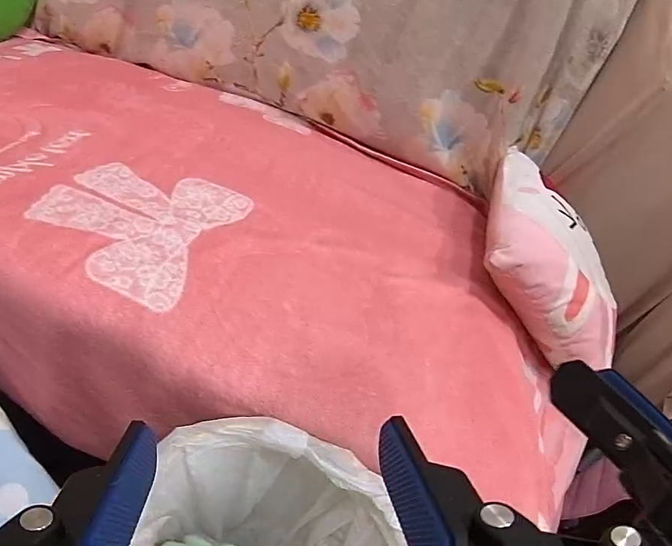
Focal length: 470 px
**distance from camera to the spot at pixel (x=552, y=408)? In centimeters, please.**
74.5 cm

**What's the z-distance of the spot at pixel (x=451, y=326) from the camera? In centimeters, please.**
61.3 cm

**So how far is the spot at pixel (x=451, y=326) from the spot at pixel (x=552, y=408)? In centimeters, please.**
31.6 cm

**How far into the scene is the spot at pixel (x=278, y=94), counting from the camera? In centimeters, please.**
94.5 cm

**How much is the distance from the spot at pixel (x=247, y=122) to the spot at pixel (x=365, y=428)? In centimeters, please.**
63.9 cm

**Measured from the camera, is the spot at pixel (x=365, y=428) farther than the spot at pixel (x=401, y=72)? Reply YES or NO.**
NO

